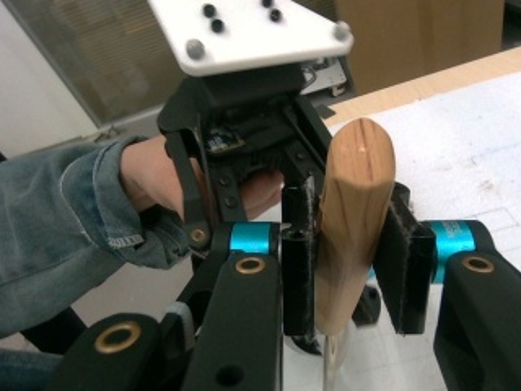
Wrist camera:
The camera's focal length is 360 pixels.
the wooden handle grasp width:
0.6 inches.
